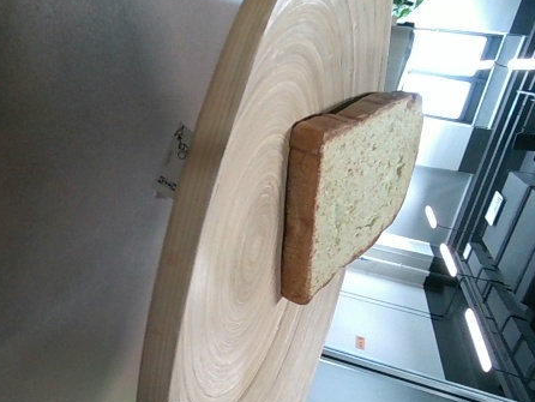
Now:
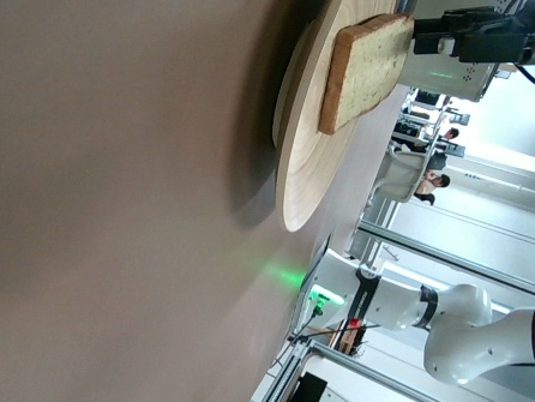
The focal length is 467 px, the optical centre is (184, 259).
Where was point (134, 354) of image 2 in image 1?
out of view
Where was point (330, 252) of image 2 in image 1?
hidden
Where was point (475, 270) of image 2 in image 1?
[386, 370]
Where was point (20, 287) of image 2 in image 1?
out of view
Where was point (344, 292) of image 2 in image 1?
out of view
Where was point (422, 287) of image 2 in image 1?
out of view
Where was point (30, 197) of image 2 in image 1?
out of view
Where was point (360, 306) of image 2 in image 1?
out of view
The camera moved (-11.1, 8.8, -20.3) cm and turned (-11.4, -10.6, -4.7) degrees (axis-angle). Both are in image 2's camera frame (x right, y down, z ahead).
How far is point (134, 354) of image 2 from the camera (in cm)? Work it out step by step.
In image 1: out of view, so can't triangulate
Estimated depth ≈ 36.7 cm
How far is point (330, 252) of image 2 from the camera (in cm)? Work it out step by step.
In image 1: hidden, so can't triangulate
Estimated depth ≈ 109.9 cm
